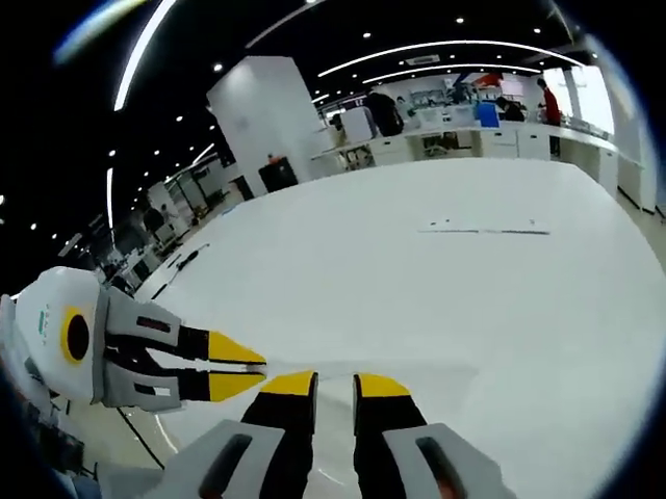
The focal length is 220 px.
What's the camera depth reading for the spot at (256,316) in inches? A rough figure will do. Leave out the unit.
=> 16
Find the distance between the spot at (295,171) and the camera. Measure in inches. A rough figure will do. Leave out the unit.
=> 97
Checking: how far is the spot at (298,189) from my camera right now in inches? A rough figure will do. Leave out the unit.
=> 46
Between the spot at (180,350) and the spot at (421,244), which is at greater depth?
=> spot at (421,244)
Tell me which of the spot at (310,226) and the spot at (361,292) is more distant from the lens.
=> spot at (310,226)
